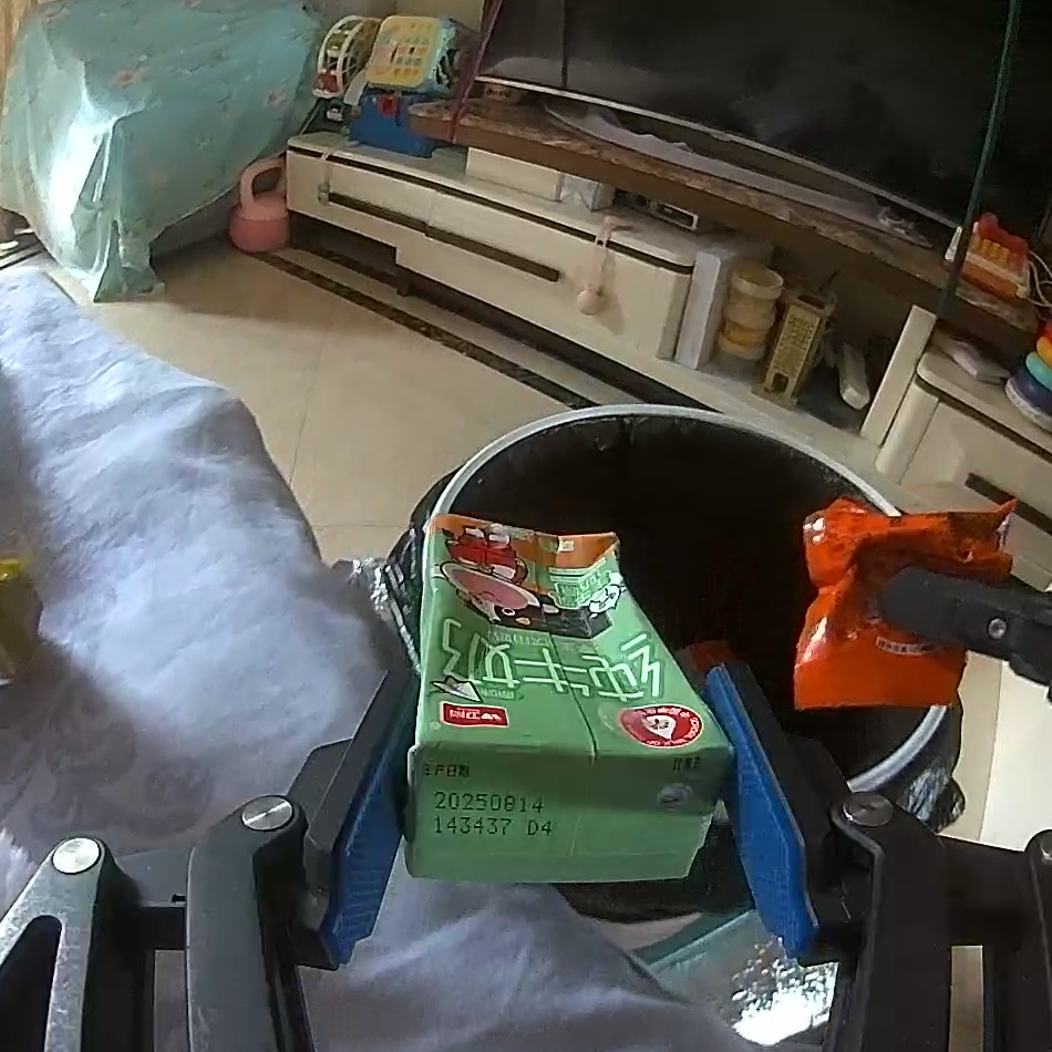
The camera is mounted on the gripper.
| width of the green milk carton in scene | 0.045 meters. |
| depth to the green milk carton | 0.092 meters. |
